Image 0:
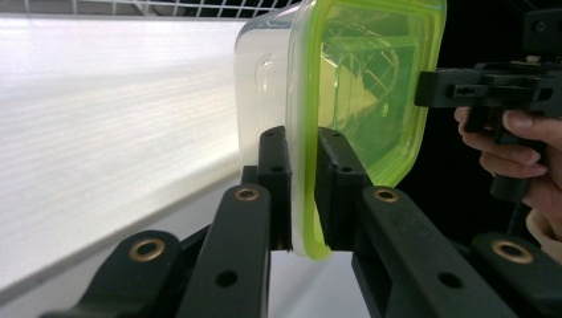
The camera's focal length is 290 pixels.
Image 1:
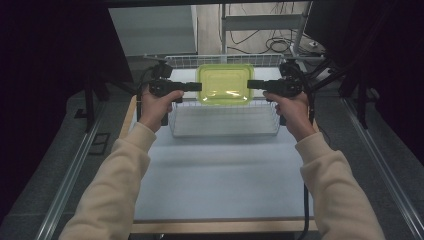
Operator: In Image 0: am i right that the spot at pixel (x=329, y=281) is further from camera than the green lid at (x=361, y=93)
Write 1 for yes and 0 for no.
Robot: 1
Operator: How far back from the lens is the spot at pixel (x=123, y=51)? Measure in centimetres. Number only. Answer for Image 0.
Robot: 37.5
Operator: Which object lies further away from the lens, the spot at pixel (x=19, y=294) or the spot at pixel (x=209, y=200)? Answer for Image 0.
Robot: spot at pixel (x=209, y=200)
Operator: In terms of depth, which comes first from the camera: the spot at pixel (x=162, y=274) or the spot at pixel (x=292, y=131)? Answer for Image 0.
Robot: spot at pixel (x=162, y=274)
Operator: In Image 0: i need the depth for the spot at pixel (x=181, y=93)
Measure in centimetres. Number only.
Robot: 41.7
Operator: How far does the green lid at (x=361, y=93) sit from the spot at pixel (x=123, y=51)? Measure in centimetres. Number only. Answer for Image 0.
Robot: 33.4
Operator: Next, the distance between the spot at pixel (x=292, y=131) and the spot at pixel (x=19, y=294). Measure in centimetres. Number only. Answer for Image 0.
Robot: 29.7
